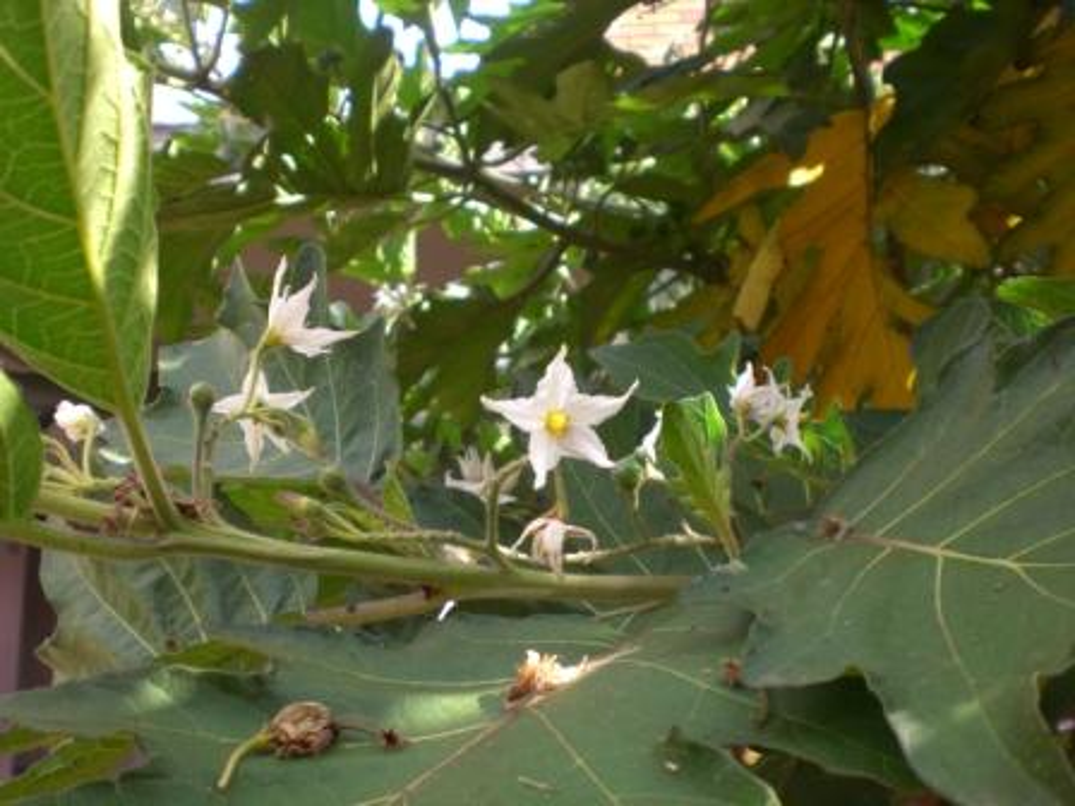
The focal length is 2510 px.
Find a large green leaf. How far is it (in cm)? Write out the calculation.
Position in the image: (154, 608)
Opposite edges: (58, 620), (313, 586)
Apparent size = sqrt((313 - 58)**2 + (620 - 586)**2) = 257 px
Real size ~ 6.8 cm
Depth = focal length * real size / apparent size = 2510 * 6.8 / 257 = 66.4 cm
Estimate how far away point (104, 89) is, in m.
0.478
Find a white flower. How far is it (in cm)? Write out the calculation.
Position in the image: (560, 418)
Opposite edges: (483, 404), (617, 411)
Apparent size = sqrt((617 - 483)**2 + (411 - 404)**2) = 134 px
Real size ~ 3.2 cm
Depth = focal length * real size / apparent size = 2510 * 3.2 / 134 = 59.9 cm
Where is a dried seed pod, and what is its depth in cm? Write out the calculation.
Position in the image: (303, 730)
Opposite edges: (269, 735), (337, 725)
Apparent size = sqrt((337 - 269)**2 + (735 - 725)**2) = 69 px
Real size ~ 1.3 cm
Depth = focal length * real size / apparent size = 2510 * 1.3 / 69 = 47.3 cm
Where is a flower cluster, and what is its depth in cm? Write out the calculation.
Position in the image: (255, 380)
Opposite edges: (250, 466), (313, 279)
Apparent size = sqrt((313 - 250)**2 + (466 - 279)**2) = 197 px
Real size ~ 4.8 cm
Depth = focal length * real size / apparent size = 2510 * 4.8 / 197 = 61.2 cm
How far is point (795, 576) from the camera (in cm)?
51.7
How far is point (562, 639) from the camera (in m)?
0.550
